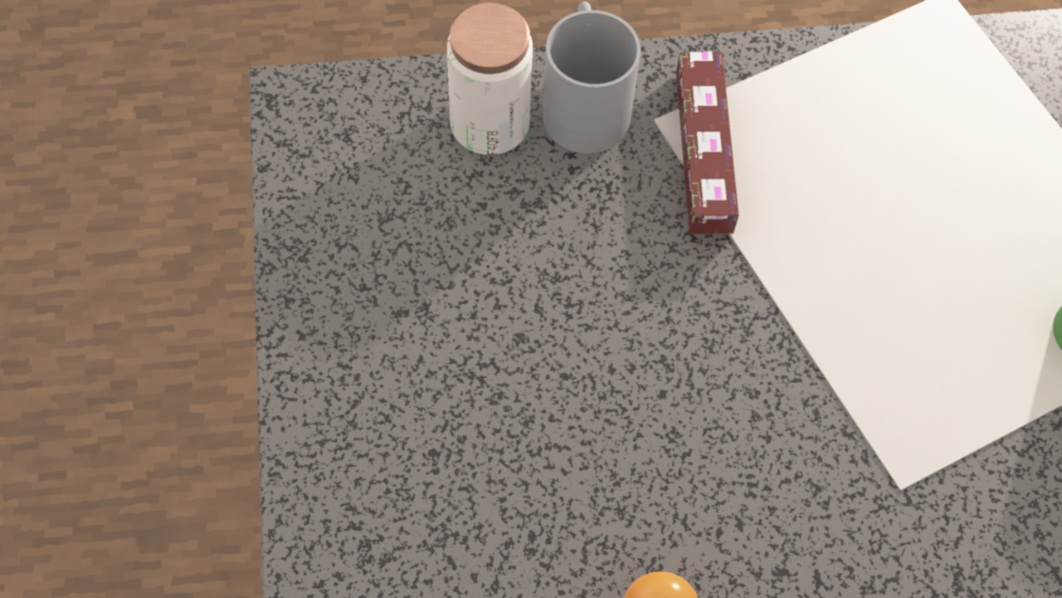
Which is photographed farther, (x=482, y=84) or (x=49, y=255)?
(x=49, y=255)

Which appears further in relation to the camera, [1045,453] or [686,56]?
[686,56]

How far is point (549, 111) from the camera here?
1.42 metres

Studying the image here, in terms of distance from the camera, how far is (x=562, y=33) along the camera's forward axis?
1394mm

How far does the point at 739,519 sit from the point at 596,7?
145.3 centimetres

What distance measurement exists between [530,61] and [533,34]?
1202 millimetres

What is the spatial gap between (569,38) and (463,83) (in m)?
0.13

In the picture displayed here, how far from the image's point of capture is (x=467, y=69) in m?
1.33

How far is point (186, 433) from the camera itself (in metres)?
2.18

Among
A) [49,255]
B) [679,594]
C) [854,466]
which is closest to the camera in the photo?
[679,594]

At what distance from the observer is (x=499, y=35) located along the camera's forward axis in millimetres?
1325

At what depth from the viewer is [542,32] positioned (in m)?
2.53

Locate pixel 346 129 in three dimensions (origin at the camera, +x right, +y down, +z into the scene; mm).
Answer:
(-180, -166, 1450)

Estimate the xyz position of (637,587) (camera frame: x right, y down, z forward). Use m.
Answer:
(0.086, 0.233, 1.198)

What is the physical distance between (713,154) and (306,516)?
0.50 m

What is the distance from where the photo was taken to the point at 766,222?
1410 millimetres

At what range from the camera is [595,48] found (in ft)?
4.70
